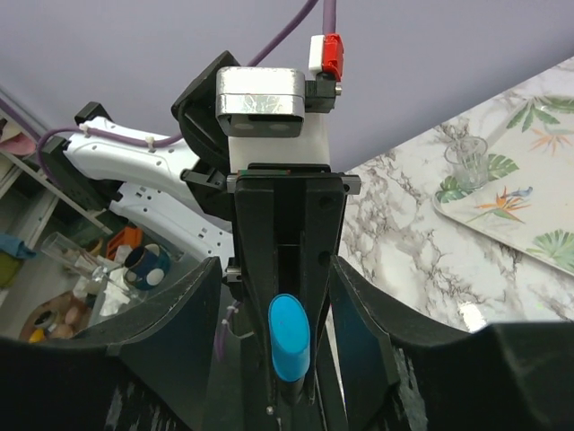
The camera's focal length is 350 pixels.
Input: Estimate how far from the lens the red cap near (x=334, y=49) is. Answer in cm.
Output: 17.1 cm.
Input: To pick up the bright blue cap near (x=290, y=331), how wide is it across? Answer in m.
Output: 0.015 m.
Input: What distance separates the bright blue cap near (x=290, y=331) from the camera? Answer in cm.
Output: 13.4 cm.
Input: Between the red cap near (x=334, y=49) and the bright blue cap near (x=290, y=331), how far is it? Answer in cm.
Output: 13.2 cm.
